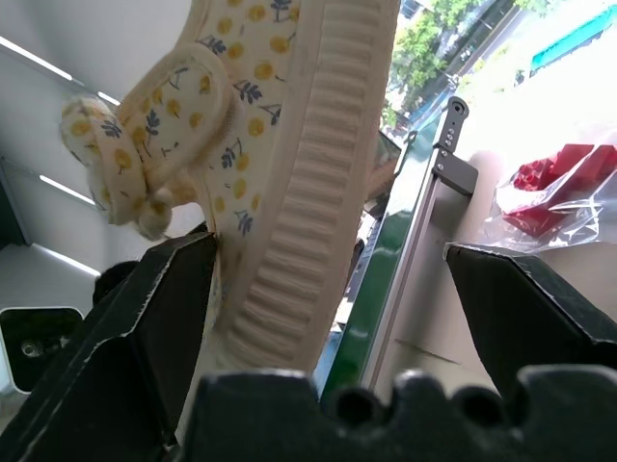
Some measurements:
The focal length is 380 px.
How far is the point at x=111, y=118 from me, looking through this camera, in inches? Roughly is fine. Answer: Approximately 5in
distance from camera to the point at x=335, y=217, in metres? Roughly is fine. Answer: Approximately 0.09m
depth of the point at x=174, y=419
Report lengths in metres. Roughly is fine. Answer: Approximately 0.07m
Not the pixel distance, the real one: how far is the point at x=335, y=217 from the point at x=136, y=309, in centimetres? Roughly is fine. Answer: Approximately 5cm
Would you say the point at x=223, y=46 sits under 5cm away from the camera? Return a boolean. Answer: False
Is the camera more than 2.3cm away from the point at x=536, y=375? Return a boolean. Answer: True
